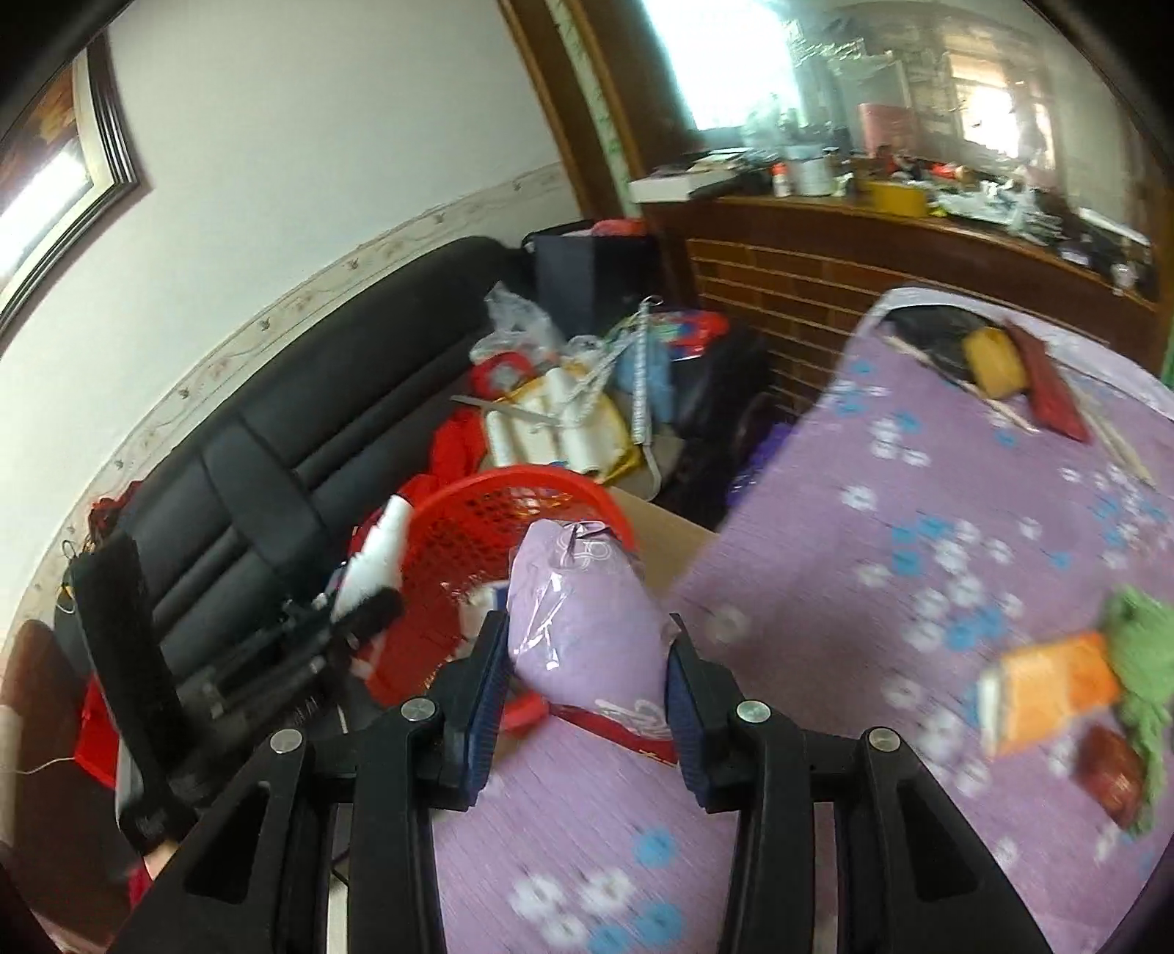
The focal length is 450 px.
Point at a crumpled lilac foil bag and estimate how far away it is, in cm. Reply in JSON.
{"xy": [588, 607], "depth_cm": 10.7}
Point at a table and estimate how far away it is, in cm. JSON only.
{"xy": [916, 588], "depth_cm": 21.7}
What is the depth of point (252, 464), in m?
0.844
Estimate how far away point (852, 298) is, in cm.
68.4
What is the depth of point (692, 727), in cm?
7.8
